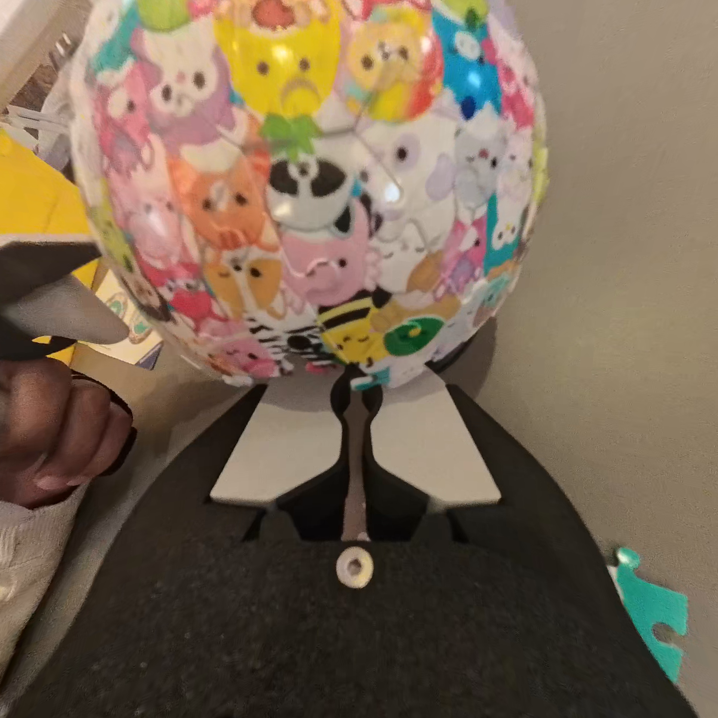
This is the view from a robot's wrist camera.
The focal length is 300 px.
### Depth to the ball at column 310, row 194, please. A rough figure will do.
About 5 cm.

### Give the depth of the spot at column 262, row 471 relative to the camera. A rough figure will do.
Depth: 7 cm.

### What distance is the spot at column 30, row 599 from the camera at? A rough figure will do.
About 21 cm.

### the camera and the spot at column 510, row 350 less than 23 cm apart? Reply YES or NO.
YES

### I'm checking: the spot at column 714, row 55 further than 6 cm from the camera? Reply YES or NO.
YES

